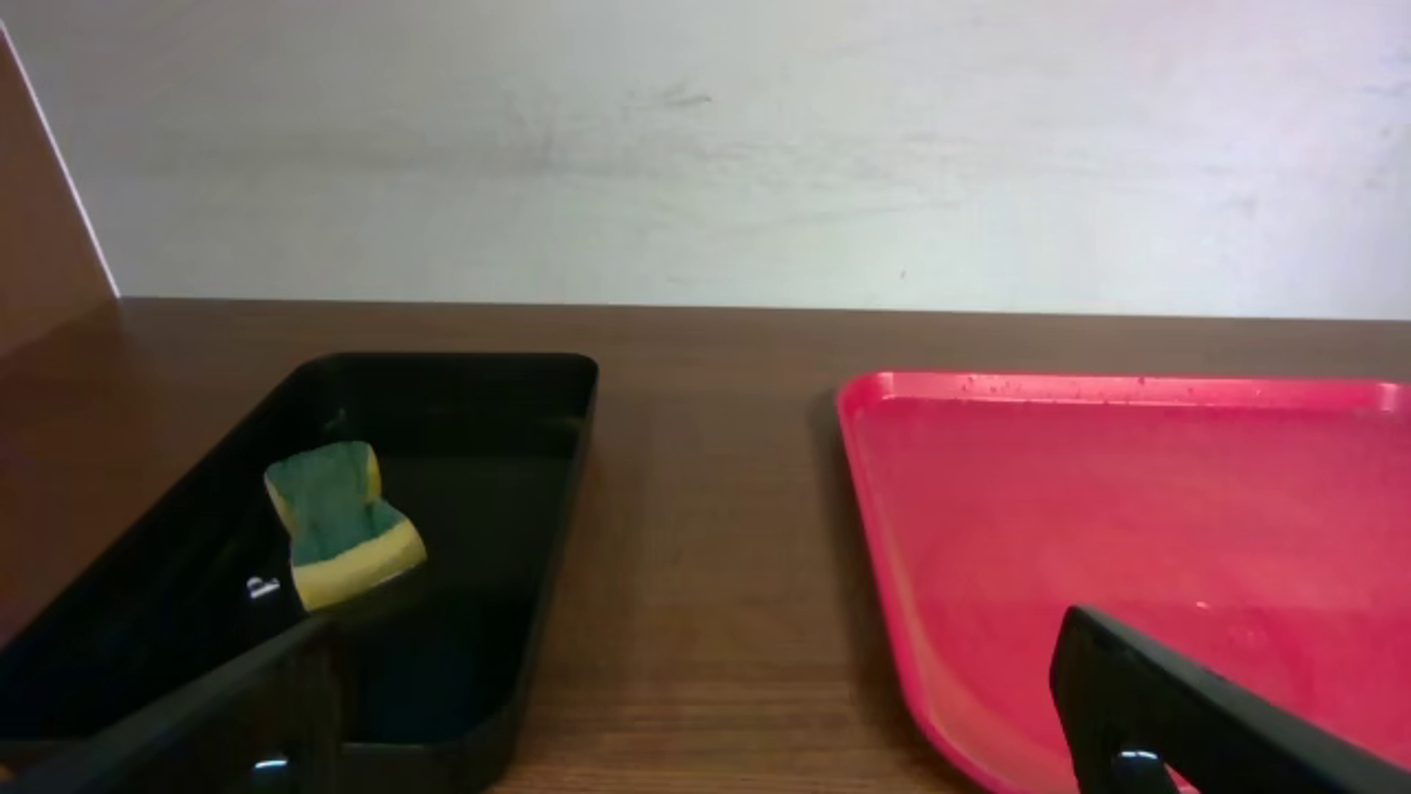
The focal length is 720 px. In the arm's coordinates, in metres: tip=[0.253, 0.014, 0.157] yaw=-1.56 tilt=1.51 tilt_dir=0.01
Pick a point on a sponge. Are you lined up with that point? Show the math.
Sponge: pixel (356, 541)
Spot straight below the gripper: below the image
Offset right in the image ≈ -0.156 m
Offset up in the image ≈ 0.179 m
Image right, in the arm's axes = (cos(yaw), sin(yaw)) = (cos(-1.56), sin(-1.56)) = (0.011, -1.000)
Image up, in the arm's axes = (-sin(yaw), cos(yaw)) = (1.000, 0.011)
Move = offset right * image right + offset up * image up = -0.156 * (0.011, -1.000) + 0.179 * (1.000, 0.011) = (0.177, 0.158) m
Goal = tip + move = (0.253, 0.014) + (0.177, 0.158) = (0.430, 0.172) m
Length of the move = sqrt(0.177^2 + 0.158^2) = 0.237 m
Lined up (within 0.02 m)? 0.237 >= 0.02, so no
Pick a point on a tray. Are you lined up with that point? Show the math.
Tray: pixel (1182, 503)
Spot straight below the gripper: below the image
Offset right in the image ≈ 0.263 m
Offset up in the image ≈ 0.244 m
Image right, in the arm's axes = (cos(yaw), sin(yaw)) = (cos(-1.56), sin(-1.56)) = (0.011, -1.000)
Image up, in the arm's axes = (-sin(yaw), cos(yaw)) = (1.000, 0.011)
Move = offset right * image right + offset up * image up = 0.263 * (0.011, -1.000) + 0.244 * (1.000, 0.011) = (0.247, -0.260) m
Goal = tip + move = (0.253, 0.014) + (0.247, -0.260) = (0.500, -0.246) m
Length of the move = sqrt(0.247^2 + (-0.260)^2) = 0.359 m
Lined up (within 0.02 m)? 0.359 >= 0.02, so no
